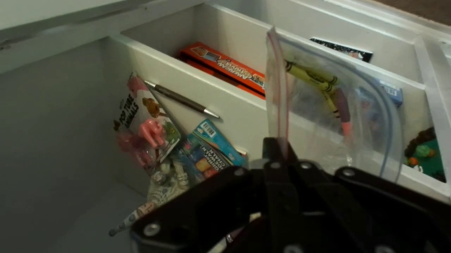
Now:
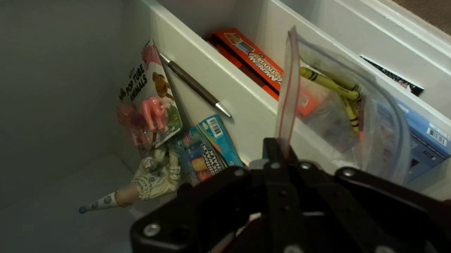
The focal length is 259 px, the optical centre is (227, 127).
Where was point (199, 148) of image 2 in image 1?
[199, 150]
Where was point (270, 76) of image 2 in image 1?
[240, 76]
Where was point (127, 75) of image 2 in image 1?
[117, 107]
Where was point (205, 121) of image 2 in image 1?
[199, 126]
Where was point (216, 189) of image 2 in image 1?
on the gripper
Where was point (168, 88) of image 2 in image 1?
[160, 108]
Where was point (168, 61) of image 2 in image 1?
[154, 85]
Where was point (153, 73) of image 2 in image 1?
[143, 98]
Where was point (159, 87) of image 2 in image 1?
[151, 109]
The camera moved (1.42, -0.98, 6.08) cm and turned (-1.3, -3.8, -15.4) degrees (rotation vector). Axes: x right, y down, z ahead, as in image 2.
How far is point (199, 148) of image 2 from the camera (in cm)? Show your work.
Same point in image 1: (199, 150)
Lens distortion: small
With the camera's turn undone = (199, 150) rotated by (1.3, 3.8, 15.4) degrees = (212, 138)
Shift in x = 212 - 199 = 13 px
Pixels from centre = 212 - 227 = -15 px
Depth = (focal length * move right - pixels from centre * move ahead) / shift = (259 * 1.42 - (-15) * 6.08) / 13 = (367.78 - (-91.2)) / 13 = 458.98 / 13 = 35.3 cm
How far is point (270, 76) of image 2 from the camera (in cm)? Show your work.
Same point in image 1: (240, 76)
Lens distortion: small
With the camera's turn undone = (240, 76) rotated by (1.3, 3.8, 15.4) degrees = (271, 77)
Shift in x = 271 - 270 = 1 px, too small to triangulate
Estimated depth ~ 54.9 cm
